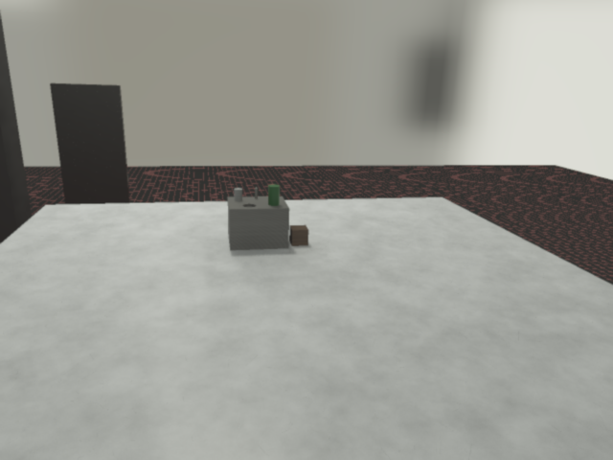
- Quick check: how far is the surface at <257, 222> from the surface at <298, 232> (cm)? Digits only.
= 8
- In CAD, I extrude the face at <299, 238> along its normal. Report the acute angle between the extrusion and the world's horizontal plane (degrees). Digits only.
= 0
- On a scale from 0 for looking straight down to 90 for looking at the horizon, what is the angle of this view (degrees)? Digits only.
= 72
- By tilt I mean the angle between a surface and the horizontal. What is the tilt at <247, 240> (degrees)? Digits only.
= 90
